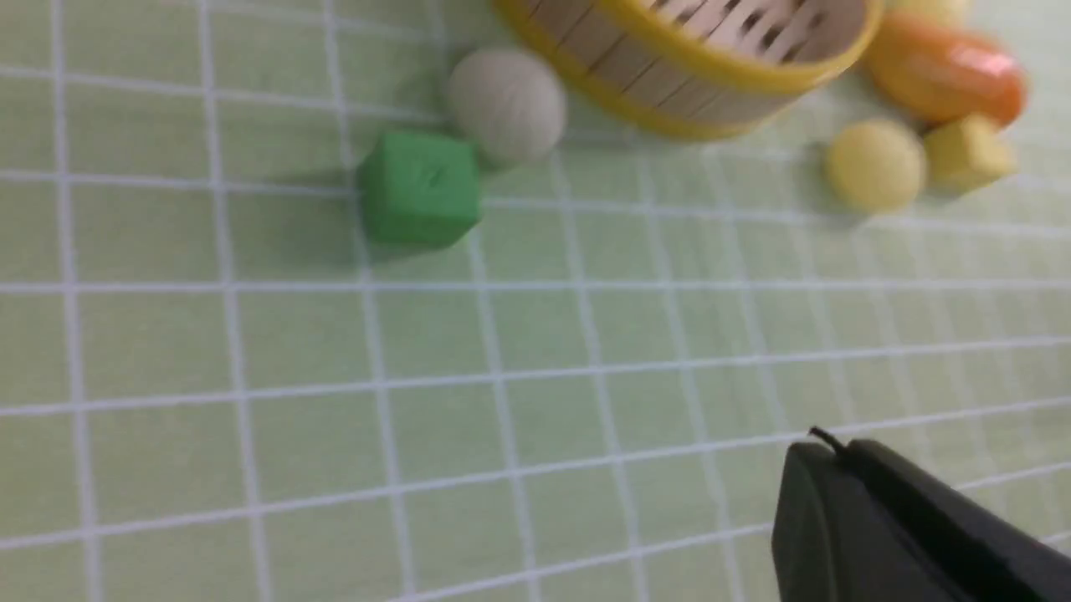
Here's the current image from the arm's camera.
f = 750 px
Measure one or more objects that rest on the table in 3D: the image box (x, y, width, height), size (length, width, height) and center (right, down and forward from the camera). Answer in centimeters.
green cube: [359, 130, 122, 116]; [4.0, 3.5, 3.4]; [-4.8, -4.1, 30.0] cm
white ball: [448, 48, 119, 117]; [4.8, 3.9, 3.2]; [-1.3, -8.5, 34.1] cm

